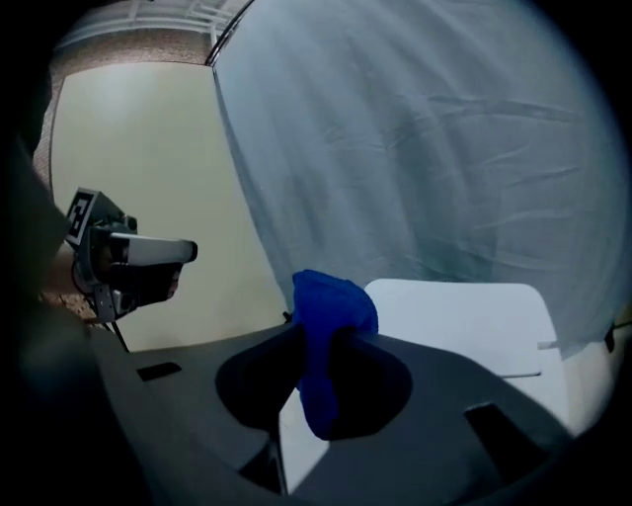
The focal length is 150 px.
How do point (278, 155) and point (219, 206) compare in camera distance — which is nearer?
point (278, 155)

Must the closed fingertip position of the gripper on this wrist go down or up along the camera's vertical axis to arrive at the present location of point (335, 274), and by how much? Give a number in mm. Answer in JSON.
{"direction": "down", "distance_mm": 47}

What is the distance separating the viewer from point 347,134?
12.77 inches

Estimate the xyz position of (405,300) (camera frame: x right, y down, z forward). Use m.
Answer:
(0.178, 0.103, 0.264)

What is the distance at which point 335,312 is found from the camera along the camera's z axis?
9.4cm

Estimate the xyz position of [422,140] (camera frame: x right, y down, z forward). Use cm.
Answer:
(22.7, -23.4, 23.8)

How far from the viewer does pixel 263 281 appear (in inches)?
32.89

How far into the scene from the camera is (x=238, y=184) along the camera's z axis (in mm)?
704

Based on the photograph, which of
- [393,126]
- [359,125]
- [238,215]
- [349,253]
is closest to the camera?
[393,126]

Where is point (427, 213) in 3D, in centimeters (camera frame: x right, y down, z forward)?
(26.5, -8.5, 30.4)

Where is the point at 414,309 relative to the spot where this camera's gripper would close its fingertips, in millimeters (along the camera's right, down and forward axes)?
(191, 61, 133)

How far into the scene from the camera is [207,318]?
23.18 inches

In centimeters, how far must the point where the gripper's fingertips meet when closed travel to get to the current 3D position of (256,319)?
84.8

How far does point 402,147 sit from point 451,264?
314 millimetres

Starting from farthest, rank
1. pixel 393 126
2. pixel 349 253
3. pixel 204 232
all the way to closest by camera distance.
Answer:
pixel 204 232 > pixel 349 253 > pixel 393 126

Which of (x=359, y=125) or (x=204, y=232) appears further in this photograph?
(x=204, y=232)

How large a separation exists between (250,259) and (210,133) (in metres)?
0.707

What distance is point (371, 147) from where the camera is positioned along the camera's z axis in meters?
0.308

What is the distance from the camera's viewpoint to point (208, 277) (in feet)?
1.995

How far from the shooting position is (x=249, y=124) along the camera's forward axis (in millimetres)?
485

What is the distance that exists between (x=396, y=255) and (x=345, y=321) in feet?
1.230

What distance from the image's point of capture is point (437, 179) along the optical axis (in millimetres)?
255

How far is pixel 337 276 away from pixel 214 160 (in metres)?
0.808

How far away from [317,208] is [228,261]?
1.722ft

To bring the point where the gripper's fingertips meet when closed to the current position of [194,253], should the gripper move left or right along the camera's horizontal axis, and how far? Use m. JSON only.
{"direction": "left", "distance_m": 0.130}

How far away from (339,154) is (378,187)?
14.0cm
